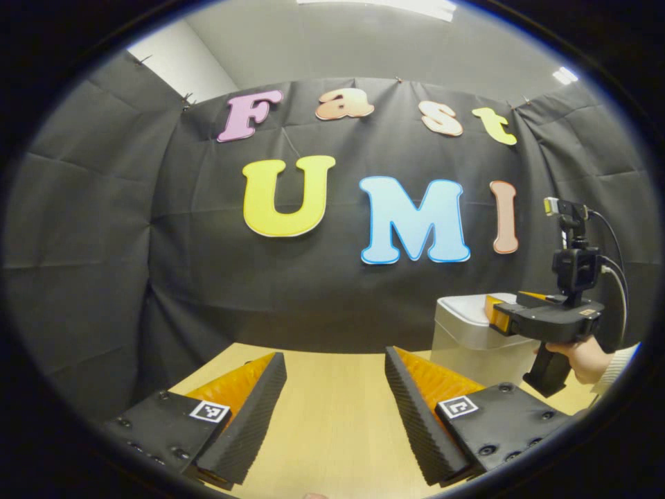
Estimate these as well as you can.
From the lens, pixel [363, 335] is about 28 inches away.
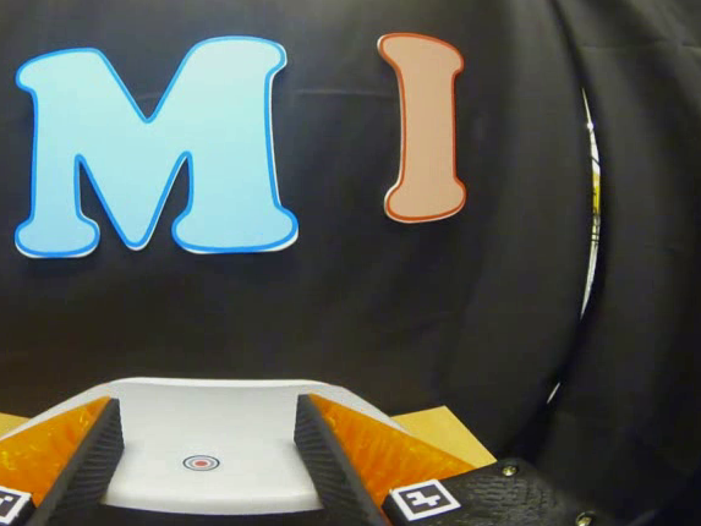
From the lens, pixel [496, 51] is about 22 inches away.
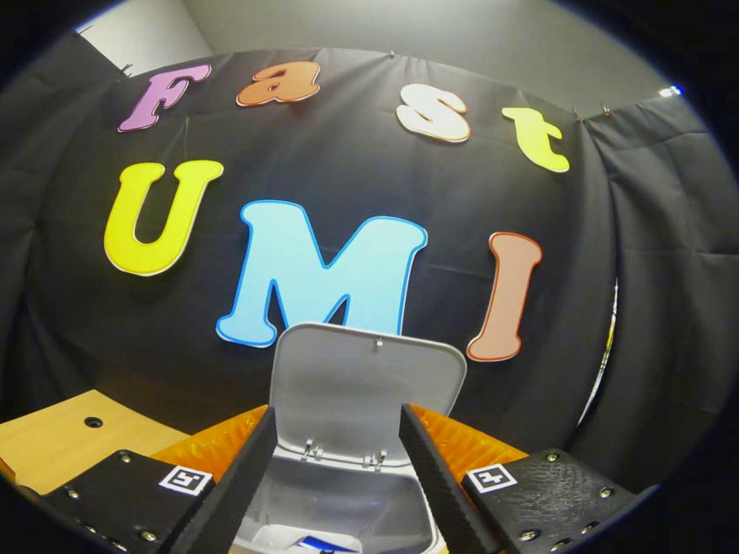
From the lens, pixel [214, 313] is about 18 inches away.
